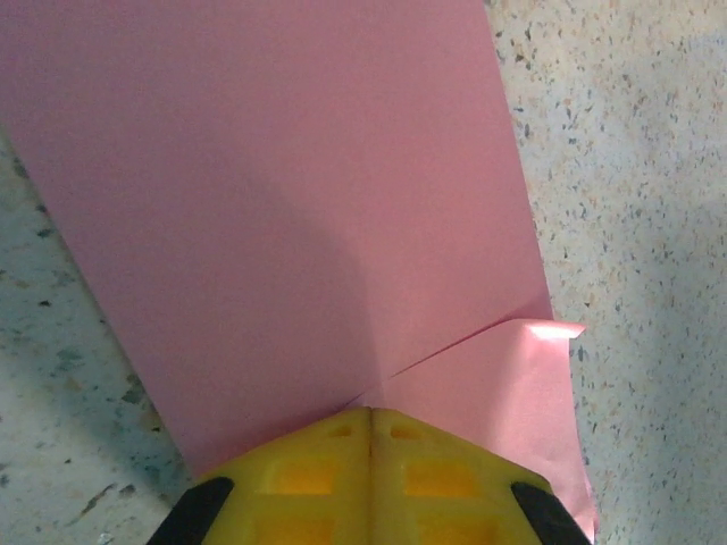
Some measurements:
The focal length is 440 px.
Farther one, the spot at pixel (191,338) or the spot at pixel (479,229)? The spot at pixel (479,229)
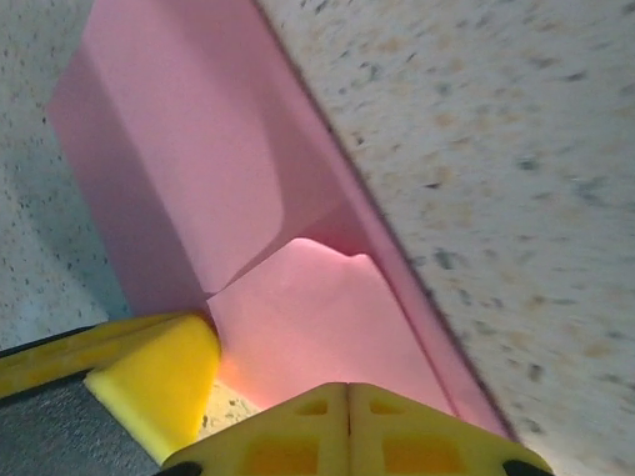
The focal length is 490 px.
Farther one, the spot at pixel (283,242) or the spot at pixel (24,66)? The spot at pixel (24,66)
